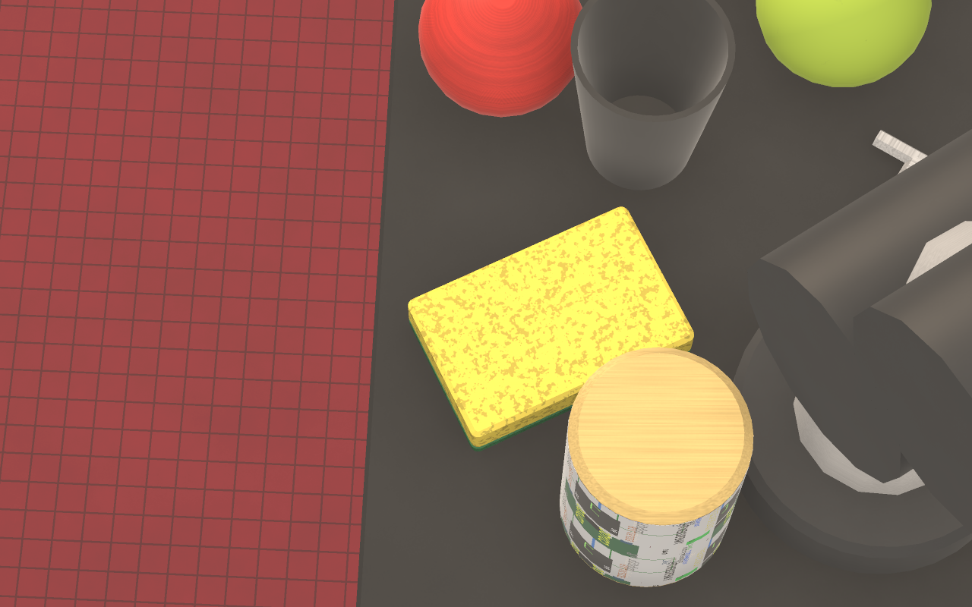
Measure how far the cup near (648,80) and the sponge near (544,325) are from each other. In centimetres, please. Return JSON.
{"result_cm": 13.2}
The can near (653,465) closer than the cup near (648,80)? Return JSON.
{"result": true}
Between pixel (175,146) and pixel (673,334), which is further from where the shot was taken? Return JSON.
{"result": "pixel (175,146)"}
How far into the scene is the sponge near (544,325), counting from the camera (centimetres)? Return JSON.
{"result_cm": 109.0}
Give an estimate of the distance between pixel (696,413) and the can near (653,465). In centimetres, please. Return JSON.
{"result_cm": 2.8}
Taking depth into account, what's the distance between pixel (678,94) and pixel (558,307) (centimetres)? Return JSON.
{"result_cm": 12.1}
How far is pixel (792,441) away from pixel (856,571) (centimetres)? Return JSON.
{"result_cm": 6.5}
